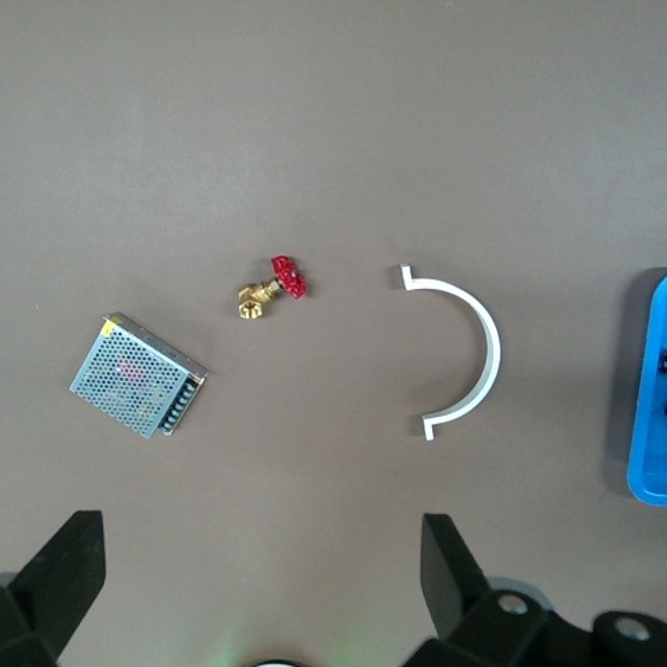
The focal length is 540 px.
[request] Is the white curved clip leftward or rightward of the gripper? Use a full sentence.
[reply] Relative to the gripper, the white curved clip is on the right.
[request] How far ahead of the fingertips, along the gripper's axis, is the white curved clip (meters)? No need to be exact. Use a full sentence.
[reply] The fingertips would draw level with the white curved clip after a forward move of 0.42 m.
[request] In the tool frame, what's the up-or-down component of the offset to the white curved clip from the tool axis (meters)? No need to be exact. Use a full sentence.
[reply] The up/down offset of the white curved clip from the tool axis, in the gripper frame, is 0.08 m up.
